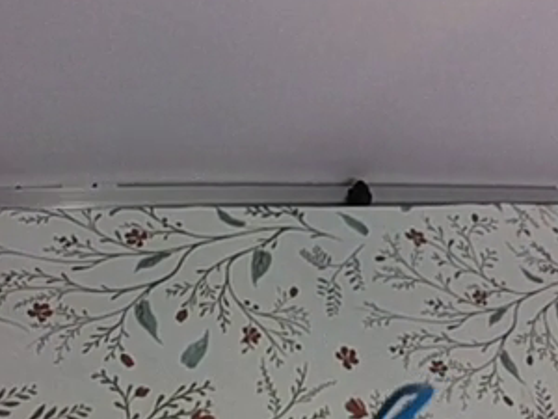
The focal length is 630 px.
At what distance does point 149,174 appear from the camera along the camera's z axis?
502 mm

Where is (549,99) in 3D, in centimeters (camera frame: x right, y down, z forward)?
(25.5, -10.5, 55.8)

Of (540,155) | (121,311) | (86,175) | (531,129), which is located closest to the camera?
(121,311)

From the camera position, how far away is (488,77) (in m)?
0.513

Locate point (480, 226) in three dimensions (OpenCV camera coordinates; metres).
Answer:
(0.189, 0.015, 0.574)

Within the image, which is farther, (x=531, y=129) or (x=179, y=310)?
(x=531, y=129)

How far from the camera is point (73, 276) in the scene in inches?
16.40

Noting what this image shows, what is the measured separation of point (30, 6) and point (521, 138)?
46.1cm

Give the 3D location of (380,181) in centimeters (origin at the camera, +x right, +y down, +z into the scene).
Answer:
(9.5, -2.6, 59.1)

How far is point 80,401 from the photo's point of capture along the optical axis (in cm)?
36.2

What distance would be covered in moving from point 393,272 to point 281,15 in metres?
0.222

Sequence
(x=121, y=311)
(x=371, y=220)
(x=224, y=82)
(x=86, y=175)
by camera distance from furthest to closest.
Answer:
(x=371, y=220) → (x=86, y=175) → (x=224, y=82) → (x=121, y=311)

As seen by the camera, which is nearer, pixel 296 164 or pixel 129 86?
pixel 129 86

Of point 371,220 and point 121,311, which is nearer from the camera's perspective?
point 121,311

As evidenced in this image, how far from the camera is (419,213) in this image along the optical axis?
1.839ft

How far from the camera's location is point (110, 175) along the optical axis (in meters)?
0.492

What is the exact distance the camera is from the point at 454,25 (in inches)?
18.11

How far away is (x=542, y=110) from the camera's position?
1.869ft

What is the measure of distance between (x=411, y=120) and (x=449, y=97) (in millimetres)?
38

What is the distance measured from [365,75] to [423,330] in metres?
0.201

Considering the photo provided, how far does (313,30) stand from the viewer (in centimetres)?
43.3

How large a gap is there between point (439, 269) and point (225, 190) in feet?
0.626

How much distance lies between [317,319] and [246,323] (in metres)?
0.054
